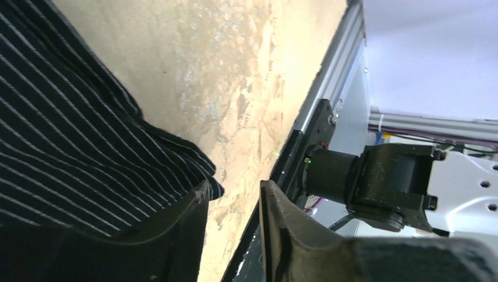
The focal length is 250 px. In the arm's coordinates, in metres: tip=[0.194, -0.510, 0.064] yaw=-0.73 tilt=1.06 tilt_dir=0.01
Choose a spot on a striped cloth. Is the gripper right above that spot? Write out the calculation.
Striped cloth: pixel (96, 170)
Going straight down, the gripper lands at: (191, 172)
Offset right in the picture ≈ -0.055 m
Offset up in the picture ≈ 0.014 m
Picture right, in the arm's axes = (cos(yaw), sin(yaw)) = (cos(-0.73), sin(-0.73)) = (0.745, -0.667)
Picture up, in the arm's axes = (-sin(yaw), cos(yaw)) = (0.667, 0.745)
Move = offset right × picture right + offset up × picture up = -0.055 × (0.745, -0.667) + 0.014 × (0.667, 0.745) = (-0.032, 0.047) m
Goal = tip + move = (0.194, -0.510) + (-0.032, 0.047) = (0.162, -0.463) m
Length of the move = √((-0.032)² + 0.047²) = 0.057 m
Lined up (within 0.02 m)? 0.057 ≥ 0.02, so no
